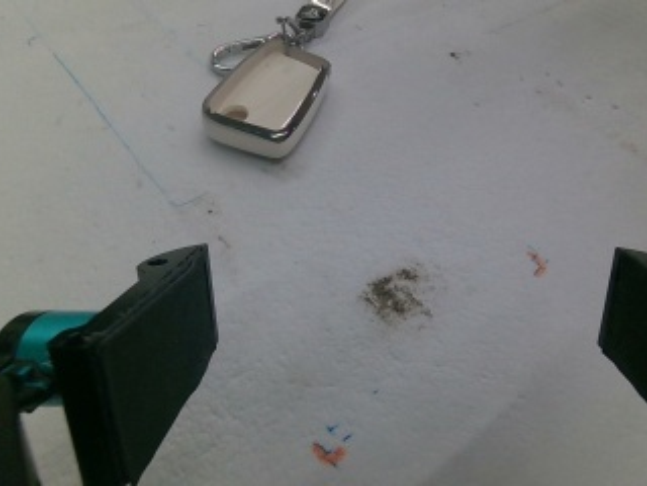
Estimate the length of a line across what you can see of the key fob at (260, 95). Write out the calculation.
True size ≈ 4.3 cm
Opposite edges: (225, 77), (312, 121)
Apparent size = √((312 − 225)² + (121 − 77)²) = 97 px
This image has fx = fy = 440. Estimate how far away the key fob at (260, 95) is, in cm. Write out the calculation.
Distance = focal length × true size / apparent size = 440 × 4.3 / 97 = 19.5 cm
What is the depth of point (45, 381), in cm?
6.6
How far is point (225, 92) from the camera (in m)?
0.188
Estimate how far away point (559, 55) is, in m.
0.256
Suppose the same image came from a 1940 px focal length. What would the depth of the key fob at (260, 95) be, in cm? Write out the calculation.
Distance = focal length × true size / apparent size = 1940 × 4.3 / 97 = 86.0 cm
